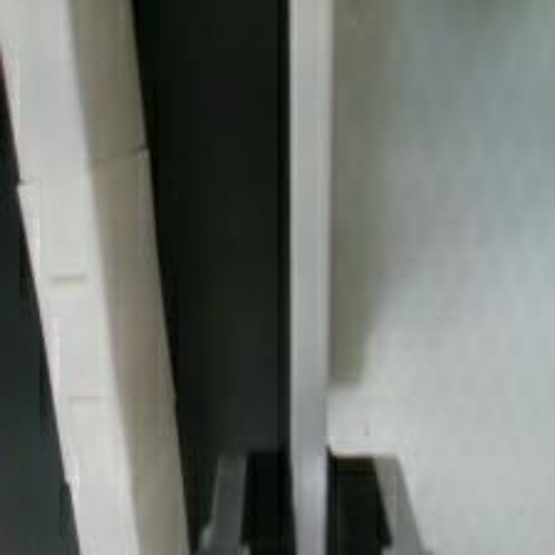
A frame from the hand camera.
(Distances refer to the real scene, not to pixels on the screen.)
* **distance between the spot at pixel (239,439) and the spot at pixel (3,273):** 95 mm
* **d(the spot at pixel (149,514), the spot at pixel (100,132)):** 67 mm
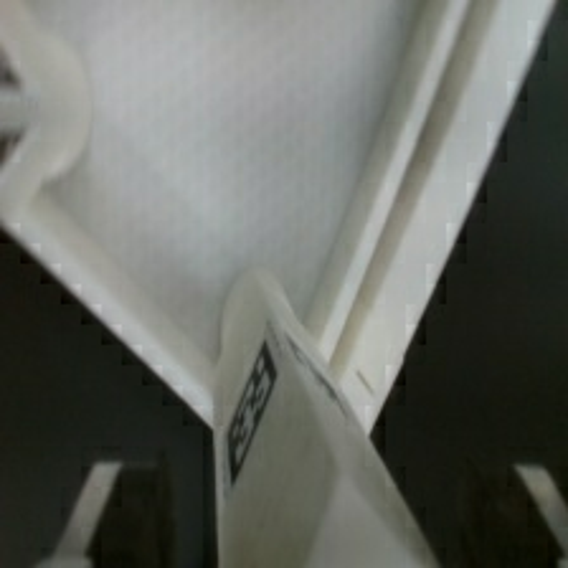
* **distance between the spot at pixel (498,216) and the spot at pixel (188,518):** 180 mm
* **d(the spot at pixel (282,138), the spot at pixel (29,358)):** 123 mm
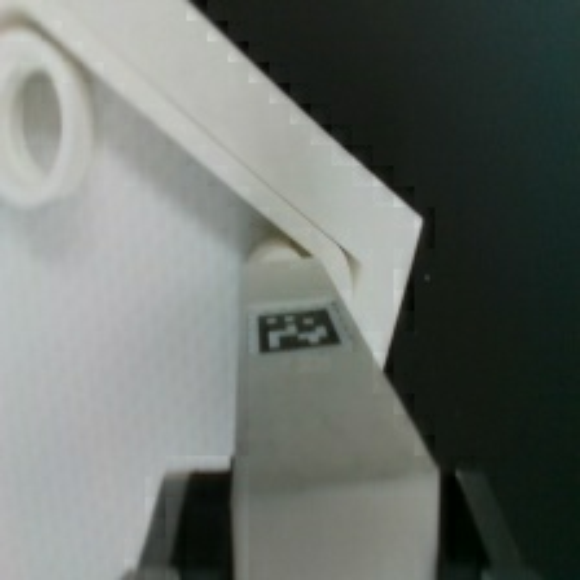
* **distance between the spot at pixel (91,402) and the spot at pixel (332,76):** 137 mm
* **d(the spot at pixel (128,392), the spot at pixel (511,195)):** 193 mm
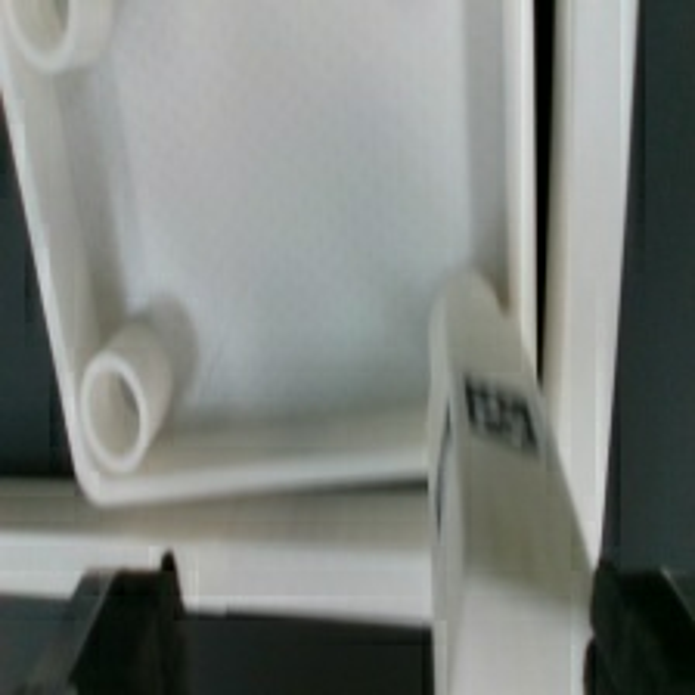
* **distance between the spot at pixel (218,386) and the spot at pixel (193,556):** 48 mm
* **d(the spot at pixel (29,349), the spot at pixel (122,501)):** 75 mm
